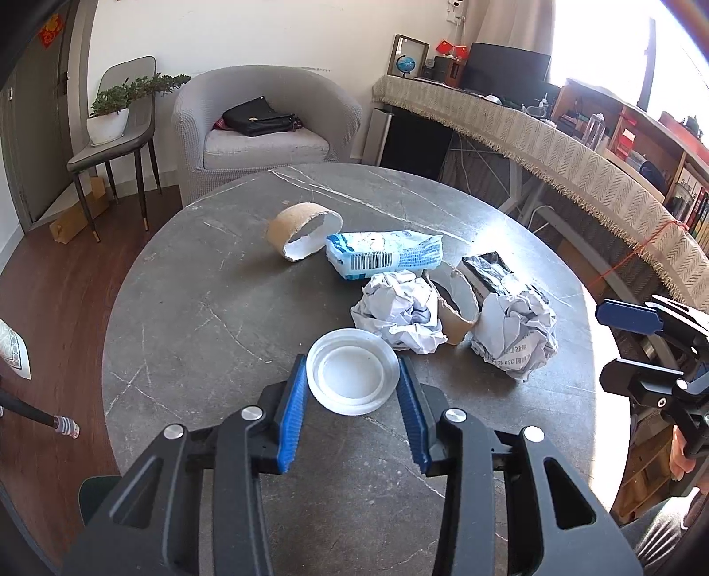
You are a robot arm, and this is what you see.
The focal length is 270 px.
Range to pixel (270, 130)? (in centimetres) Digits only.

93.8

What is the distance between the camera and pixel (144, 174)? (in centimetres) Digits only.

111.9

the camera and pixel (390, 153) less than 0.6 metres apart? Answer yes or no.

No

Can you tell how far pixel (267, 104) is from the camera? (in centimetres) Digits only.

105.0

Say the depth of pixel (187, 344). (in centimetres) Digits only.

13.2

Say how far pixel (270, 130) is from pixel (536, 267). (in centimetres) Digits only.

107.9

